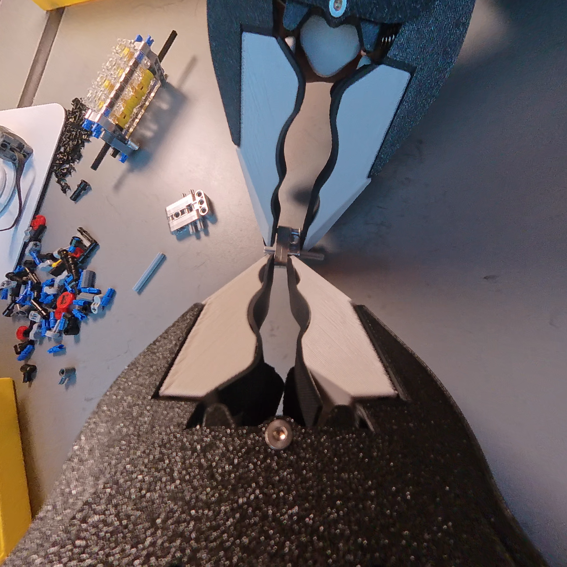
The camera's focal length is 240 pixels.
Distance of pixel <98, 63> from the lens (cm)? ~27.9 cm
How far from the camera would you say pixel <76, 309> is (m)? ~0.215 m
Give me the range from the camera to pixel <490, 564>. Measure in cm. ~3.7 cm
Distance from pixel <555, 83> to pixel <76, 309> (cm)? ~38.8 cm
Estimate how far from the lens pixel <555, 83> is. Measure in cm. ~14.5 cm
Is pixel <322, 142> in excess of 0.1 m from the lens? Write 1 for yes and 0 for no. 1
